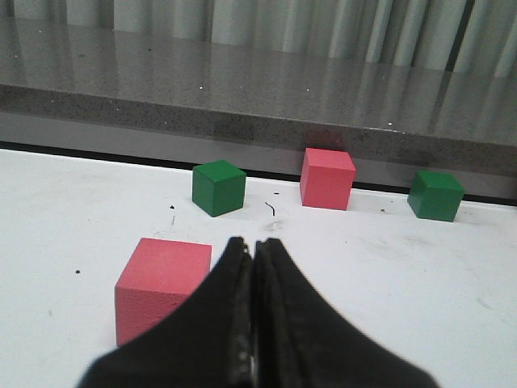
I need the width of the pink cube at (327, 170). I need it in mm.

65

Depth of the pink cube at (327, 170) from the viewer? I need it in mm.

501

